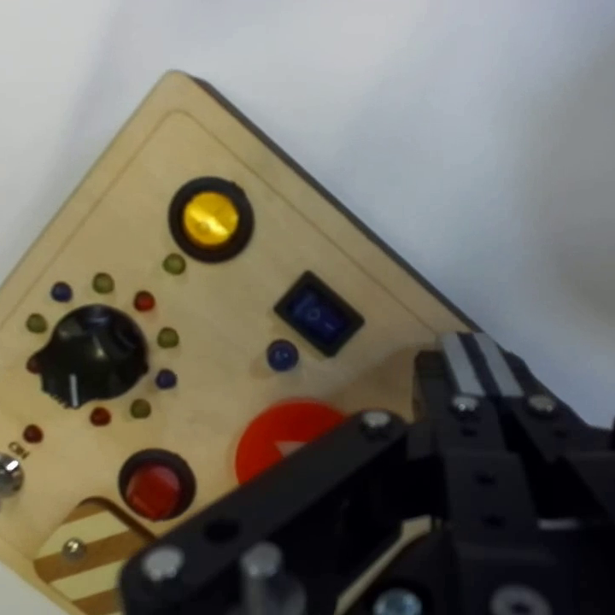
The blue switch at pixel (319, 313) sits 168 millimeters from the camera.
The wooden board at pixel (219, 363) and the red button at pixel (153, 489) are 41 millimeters apart.
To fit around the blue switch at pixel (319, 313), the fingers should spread 21 millimeters.
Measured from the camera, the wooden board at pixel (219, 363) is 173 millimeters away.
